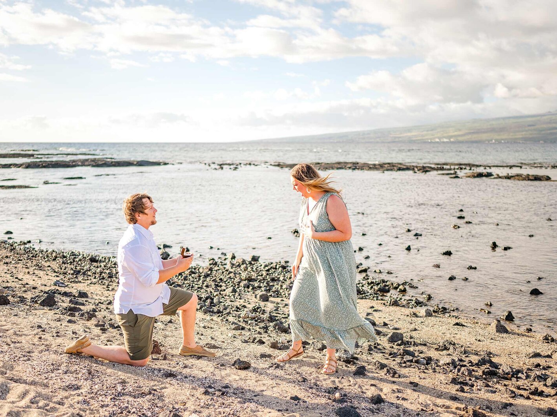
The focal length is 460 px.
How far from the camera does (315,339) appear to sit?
6.61m

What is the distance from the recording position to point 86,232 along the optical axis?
59.7ft

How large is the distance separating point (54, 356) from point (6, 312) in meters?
2.44

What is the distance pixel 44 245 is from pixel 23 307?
27.6 ft

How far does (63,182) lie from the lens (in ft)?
138

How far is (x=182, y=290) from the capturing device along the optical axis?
6174 mm

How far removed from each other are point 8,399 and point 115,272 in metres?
7.31

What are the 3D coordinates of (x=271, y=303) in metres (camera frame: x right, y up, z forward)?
(-0.14, -2.01, 9.63)

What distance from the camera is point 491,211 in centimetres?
2346

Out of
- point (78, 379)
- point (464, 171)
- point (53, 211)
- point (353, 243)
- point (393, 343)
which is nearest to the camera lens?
point (78, 379)

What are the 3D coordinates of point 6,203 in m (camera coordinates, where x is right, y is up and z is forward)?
(-15.89, 0.31, 27.32)

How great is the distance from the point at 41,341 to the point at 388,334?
17.5 ft

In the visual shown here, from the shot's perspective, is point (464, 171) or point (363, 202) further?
point (464, 171)

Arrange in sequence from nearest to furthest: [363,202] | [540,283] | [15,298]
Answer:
[15,298] → [540,283] → [363,202]

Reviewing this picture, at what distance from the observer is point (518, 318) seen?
8978mm

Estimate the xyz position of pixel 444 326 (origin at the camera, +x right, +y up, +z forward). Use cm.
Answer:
(306, -217, 835)

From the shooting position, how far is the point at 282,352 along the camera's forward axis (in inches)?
271

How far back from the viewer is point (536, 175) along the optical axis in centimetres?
4420

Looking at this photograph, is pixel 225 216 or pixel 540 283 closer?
pixel 540 283

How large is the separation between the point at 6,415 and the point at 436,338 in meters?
6.18

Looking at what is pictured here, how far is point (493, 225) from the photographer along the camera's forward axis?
62.7ft

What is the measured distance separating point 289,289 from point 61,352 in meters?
5.50

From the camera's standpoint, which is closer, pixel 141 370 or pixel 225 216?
pixel 141 370
